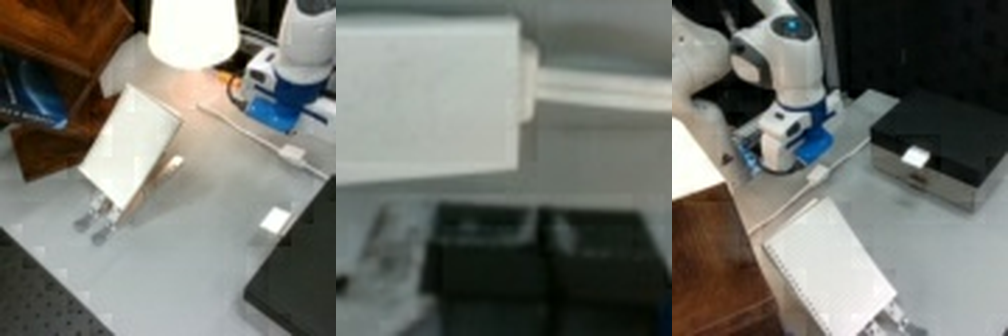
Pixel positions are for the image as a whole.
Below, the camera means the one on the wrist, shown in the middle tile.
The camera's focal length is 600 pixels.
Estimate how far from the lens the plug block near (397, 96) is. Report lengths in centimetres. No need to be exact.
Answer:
~11 centimetres
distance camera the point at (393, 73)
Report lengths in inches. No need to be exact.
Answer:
~4 inches
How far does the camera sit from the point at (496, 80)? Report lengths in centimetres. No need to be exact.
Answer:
~11 centimetres
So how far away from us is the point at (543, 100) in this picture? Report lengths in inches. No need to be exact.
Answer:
~5 inches
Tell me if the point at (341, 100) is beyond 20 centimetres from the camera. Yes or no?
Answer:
No
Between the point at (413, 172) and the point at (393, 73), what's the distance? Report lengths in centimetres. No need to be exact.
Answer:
~2 centimetres
